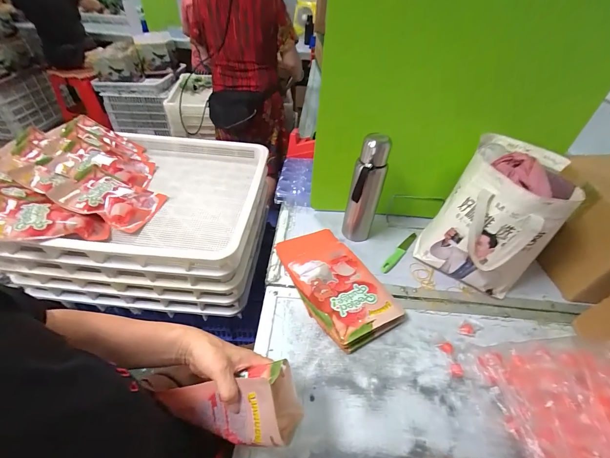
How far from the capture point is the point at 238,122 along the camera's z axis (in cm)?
122.5

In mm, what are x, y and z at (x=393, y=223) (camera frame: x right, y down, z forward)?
(262, -15, 842)

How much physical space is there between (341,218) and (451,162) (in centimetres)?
33.1

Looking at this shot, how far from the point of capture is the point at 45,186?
68.4 centimetres

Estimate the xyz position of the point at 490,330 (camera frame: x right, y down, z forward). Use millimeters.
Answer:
(392, 215, 601)

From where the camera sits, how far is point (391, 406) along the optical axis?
487 mm

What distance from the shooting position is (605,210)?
2.040 ft

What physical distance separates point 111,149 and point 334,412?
922 mm

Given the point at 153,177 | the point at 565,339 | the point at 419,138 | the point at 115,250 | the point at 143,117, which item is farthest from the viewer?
the point at 143,117

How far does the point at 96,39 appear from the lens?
204.4 centimetres

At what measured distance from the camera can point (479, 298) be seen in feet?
2.164

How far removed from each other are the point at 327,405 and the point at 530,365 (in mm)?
364

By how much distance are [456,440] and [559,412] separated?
0.159 metres

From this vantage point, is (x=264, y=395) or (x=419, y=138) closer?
(x=264, y=395)

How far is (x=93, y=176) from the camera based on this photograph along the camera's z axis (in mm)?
752

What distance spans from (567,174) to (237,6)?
1.096 meters

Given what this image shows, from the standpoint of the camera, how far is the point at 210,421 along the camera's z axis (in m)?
0.369

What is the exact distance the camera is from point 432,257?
0.690 metres

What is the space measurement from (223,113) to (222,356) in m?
1.116

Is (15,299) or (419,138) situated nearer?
(15,299)

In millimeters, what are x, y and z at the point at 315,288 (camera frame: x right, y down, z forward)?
(24, 130, 619)

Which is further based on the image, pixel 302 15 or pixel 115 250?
pixel 302 15

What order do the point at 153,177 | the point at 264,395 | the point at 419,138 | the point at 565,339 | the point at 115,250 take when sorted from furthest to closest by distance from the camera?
1. the point at 153,177
2. the point at 419,138
3. the point at 115,250
4. the point at 565,339
5. the point at 264,395
